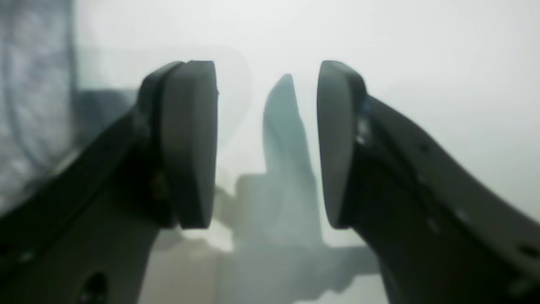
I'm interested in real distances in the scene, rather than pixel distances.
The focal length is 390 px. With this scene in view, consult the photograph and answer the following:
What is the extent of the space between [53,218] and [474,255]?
6.4 cm

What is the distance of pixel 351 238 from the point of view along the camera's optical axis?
0.169 metres

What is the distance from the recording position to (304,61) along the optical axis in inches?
5.55

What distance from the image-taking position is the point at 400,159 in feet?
0.243

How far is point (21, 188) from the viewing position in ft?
0.410

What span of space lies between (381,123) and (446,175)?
1.9 centimetres

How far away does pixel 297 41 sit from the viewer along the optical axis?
0.453ft

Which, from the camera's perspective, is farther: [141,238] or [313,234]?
[313,234]

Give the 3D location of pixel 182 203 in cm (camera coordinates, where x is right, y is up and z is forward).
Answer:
(-2.0, -1.2, 9.3)

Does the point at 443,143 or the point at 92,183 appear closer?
the point at 92,183

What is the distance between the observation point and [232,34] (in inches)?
5.30

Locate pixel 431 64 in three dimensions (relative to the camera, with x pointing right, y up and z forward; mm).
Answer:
(63, 34, 148)

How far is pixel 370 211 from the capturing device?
88 mm

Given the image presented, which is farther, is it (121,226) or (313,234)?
(313,234)

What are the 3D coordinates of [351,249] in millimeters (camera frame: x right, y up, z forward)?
(35, -41, 171)

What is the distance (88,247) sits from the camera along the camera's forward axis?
70 millimetres

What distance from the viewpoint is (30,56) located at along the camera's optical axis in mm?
117

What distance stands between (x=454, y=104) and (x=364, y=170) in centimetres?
9.2

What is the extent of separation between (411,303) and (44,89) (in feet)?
0.376

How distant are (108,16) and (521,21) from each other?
0.506ft

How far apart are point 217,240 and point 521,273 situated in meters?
0.125
